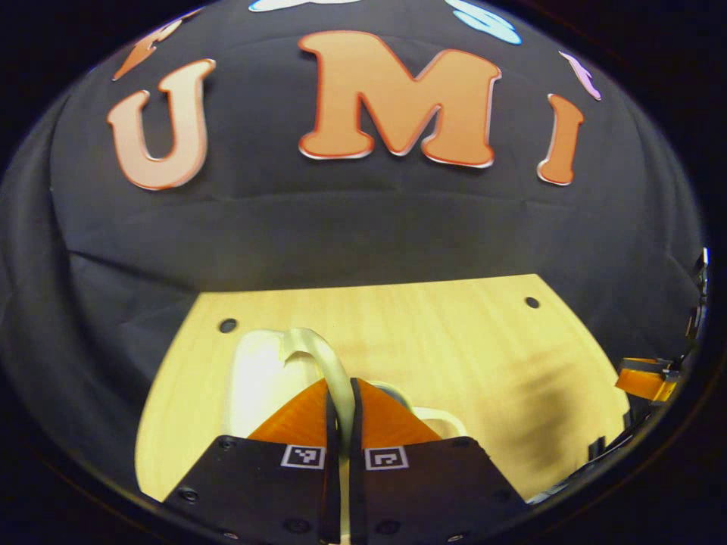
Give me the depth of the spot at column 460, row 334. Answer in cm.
55.2 cm
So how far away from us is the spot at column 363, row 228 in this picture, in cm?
53.3 cm
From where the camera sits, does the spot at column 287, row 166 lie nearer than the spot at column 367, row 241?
Yes
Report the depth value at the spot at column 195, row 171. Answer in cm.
35.8 cm
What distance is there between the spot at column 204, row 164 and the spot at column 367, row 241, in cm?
40.9 cm
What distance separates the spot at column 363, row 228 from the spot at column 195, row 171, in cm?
39.2 cm
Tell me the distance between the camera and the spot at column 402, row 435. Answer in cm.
7.7 cm
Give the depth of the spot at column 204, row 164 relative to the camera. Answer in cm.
35.4 cm
